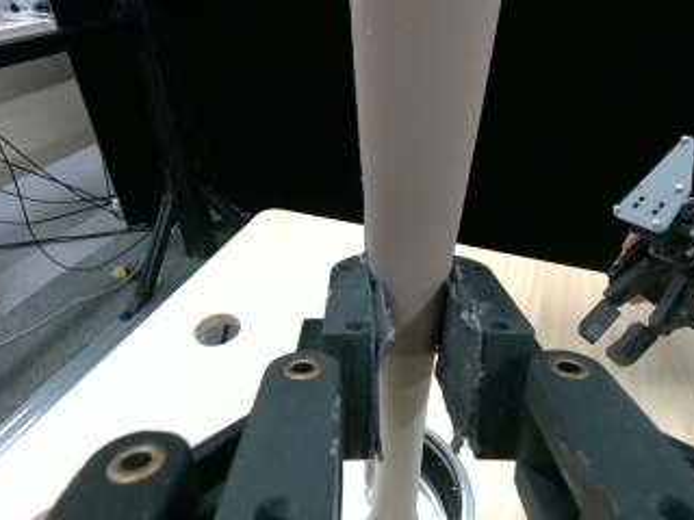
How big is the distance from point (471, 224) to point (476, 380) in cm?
119.9

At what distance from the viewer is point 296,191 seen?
4.825 ft

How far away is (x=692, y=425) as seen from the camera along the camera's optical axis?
40.5 cm

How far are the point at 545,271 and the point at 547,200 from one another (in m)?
0.603

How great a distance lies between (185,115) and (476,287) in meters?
1.462

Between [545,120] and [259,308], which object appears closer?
[259,308]

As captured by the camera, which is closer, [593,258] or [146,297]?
[593,258]

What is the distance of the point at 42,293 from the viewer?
1.552 m

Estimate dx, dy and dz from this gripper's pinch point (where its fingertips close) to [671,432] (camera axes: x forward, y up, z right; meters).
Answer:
(0.288, -0.145, 0.272)

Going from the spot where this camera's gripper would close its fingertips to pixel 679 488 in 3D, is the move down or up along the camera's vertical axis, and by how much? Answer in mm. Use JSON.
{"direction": "down", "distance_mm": 17}

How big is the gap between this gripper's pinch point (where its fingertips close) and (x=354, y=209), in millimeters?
1319

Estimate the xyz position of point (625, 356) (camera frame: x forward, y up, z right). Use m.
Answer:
(0.384, -0.081, 0.235)

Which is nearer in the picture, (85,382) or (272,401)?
(272,401)

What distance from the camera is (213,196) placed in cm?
154.6

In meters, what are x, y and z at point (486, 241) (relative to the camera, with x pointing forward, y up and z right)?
(1.242, 0.049, 0.374)

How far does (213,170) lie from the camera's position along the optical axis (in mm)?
1545

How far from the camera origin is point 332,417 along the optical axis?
61 millimetres

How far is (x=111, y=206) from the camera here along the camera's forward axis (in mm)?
1922

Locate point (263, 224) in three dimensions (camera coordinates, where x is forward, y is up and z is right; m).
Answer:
(0.683, 0.051, -0.119)

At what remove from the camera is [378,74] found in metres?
0.068

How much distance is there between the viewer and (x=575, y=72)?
0.942 m

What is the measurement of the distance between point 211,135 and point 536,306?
1.208 m

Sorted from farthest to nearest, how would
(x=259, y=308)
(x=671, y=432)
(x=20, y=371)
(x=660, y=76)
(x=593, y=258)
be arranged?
(x=20, y=371) > (x=593, y=258) > (x=660, y=76) > (x=259, y=308) > (x=671, y=432)

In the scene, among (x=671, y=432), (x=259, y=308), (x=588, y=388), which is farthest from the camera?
(x=259, y=308)

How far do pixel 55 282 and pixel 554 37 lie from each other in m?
1.624

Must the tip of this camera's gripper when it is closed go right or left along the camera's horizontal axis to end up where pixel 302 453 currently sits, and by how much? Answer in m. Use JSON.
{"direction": "left", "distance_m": 0.020}

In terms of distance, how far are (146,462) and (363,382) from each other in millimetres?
34
